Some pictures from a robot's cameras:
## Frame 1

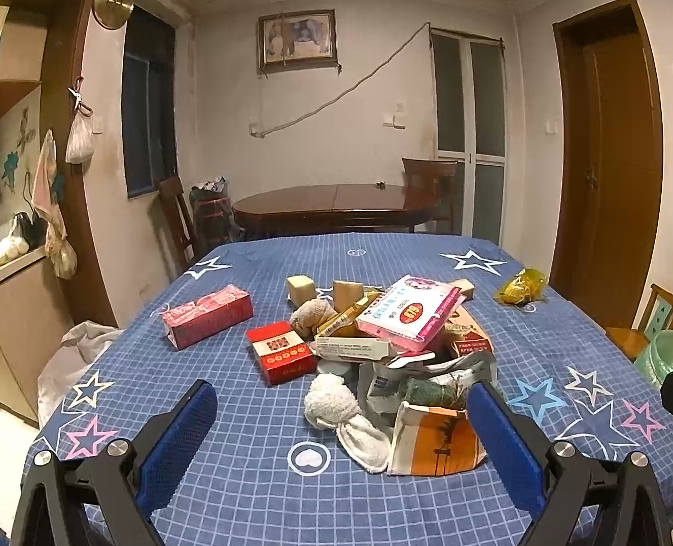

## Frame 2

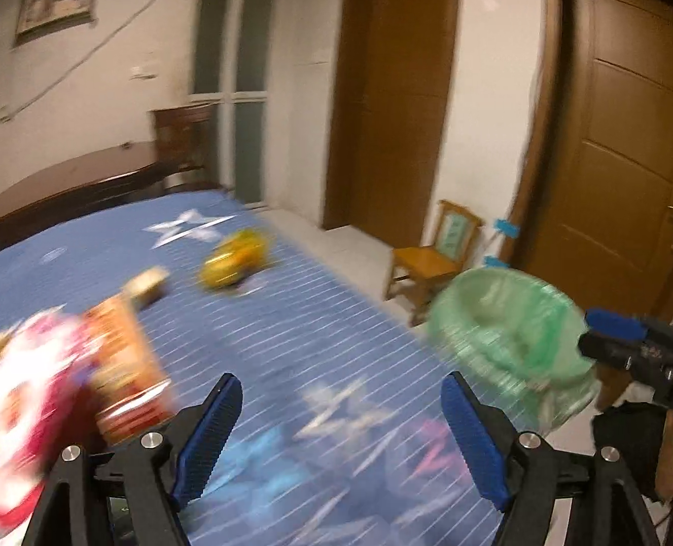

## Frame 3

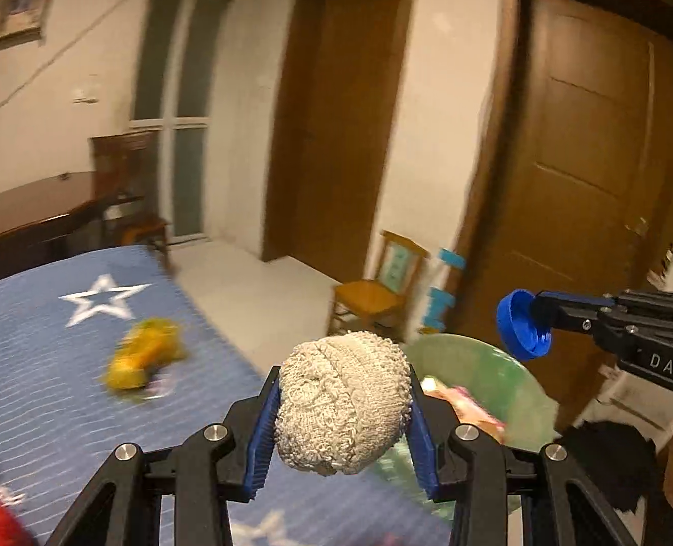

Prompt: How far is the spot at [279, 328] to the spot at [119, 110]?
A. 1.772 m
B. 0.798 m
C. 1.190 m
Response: A. 1.772 m

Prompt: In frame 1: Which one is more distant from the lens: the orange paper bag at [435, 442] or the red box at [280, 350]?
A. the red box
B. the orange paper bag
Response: A. the red box

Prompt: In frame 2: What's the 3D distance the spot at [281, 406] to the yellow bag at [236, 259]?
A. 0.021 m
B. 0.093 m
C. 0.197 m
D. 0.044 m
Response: C. 0.197 m

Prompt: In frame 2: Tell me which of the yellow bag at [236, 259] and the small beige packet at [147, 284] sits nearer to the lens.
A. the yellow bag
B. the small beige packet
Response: B. the small beige packet

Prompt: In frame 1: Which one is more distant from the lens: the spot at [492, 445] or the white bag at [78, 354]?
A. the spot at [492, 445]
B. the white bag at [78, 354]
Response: B. the white bag at [78, 354]

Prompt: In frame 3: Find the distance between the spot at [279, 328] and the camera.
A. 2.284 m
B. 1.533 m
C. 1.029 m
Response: B. 1.533 m

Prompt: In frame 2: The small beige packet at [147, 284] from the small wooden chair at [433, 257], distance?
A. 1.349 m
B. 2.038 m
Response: A. 1.349 m

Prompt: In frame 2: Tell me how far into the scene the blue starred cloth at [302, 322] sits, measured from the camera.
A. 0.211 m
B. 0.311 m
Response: B. 0.311 m

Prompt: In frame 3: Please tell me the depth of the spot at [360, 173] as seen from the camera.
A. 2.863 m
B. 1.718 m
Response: B. 1.718 m

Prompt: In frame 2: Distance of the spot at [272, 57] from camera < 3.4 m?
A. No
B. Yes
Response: B. Yes

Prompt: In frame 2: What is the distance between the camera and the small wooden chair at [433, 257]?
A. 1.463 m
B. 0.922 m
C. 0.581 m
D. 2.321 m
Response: A. 1.463 m

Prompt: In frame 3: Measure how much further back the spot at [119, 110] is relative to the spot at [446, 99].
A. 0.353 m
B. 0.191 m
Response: A. 0.353 m

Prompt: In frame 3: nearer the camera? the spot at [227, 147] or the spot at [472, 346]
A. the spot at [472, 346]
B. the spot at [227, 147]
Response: A. the spot at [472, 346]

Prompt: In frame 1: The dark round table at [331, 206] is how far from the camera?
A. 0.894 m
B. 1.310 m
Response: B. 1.310 m

